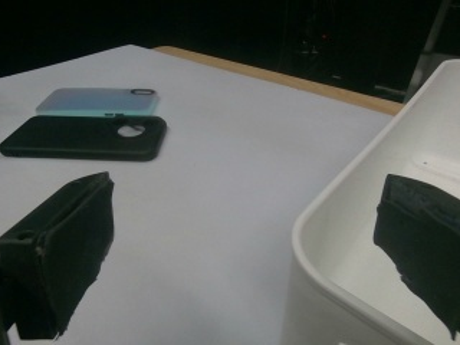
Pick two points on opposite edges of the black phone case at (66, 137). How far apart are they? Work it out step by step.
Physical size ≈ 16.4 cm
Edges: (9, 137), (163, 139)
Size in the image = sqrt((163 - 9)^2 + (139 - 137)^2) = 154 px
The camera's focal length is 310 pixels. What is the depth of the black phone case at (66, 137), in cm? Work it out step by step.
Depth = focal length * physical size / size in the image = 310 * 16.4 / 154 = 33.0 cm
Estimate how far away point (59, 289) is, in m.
0.07
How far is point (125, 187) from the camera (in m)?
0.28
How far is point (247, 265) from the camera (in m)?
0.21
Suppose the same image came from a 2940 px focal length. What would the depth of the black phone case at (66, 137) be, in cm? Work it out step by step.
Depth = focal length * physical size / size in the image = 2940 * 16.4 / 154 = 313.1 cm
